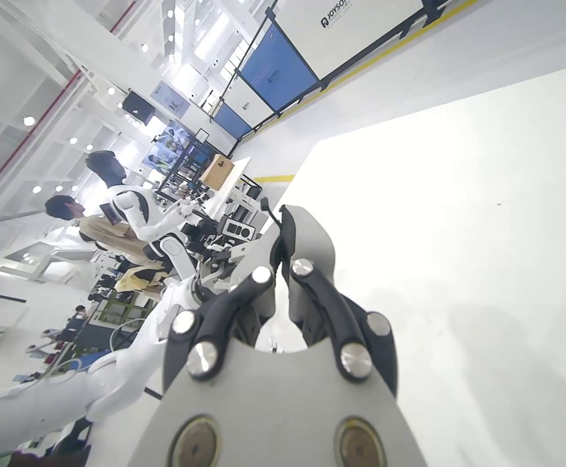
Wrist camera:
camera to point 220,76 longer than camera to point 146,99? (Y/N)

Y

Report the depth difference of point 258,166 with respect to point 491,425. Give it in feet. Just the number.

10.4

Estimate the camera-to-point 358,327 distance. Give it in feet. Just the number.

0.2

